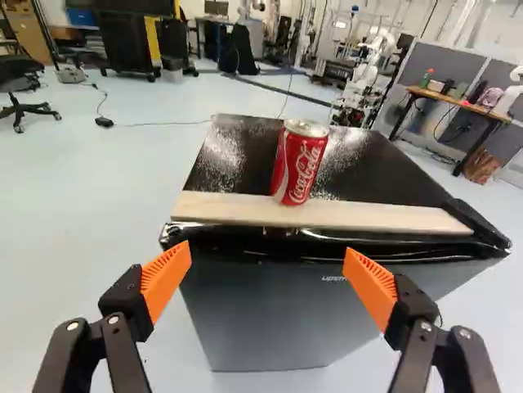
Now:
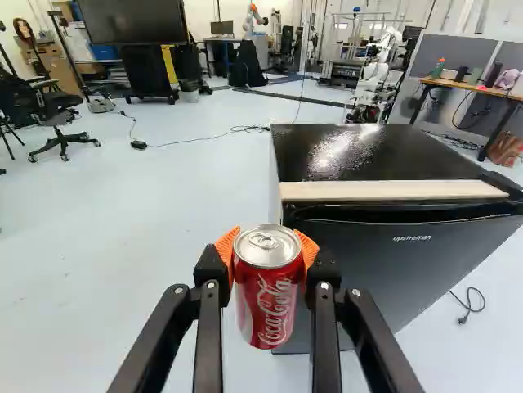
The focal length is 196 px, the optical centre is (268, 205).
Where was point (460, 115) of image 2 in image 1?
[441, 128]
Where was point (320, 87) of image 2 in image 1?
[312, 84]
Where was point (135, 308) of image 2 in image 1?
[62, 310]
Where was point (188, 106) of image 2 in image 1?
[169, 86]
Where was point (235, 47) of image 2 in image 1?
[229, 31]
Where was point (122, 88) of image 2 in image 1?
[99, 59]
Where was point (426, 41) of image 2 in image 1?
[417, 49]
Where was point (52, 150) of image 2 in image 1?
[6, 119]
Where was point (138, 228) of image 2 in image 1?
[84, 217]
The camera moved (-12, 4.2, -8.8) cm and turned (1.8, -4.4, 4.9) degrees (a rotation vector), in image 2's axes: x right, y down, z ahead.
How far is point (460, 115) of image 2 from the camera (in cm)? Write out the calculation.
Match in image 1: (441, 128)
Lens distortion: too large to triangulate
Estimated depth ≈ 261.6 cm
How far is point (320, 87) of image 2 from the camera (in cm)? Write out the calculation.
Match in image 1: (312, 84)
Lens distortion: small
With the camera's turn undone = (312, 84) rotated by (-1.8, 4.4, -4.9) degrees = (317, 86)
Parallax in x = 317 - 320 = -3 px, too small to triangulate
Estimated depth ≈ 540.4 cm
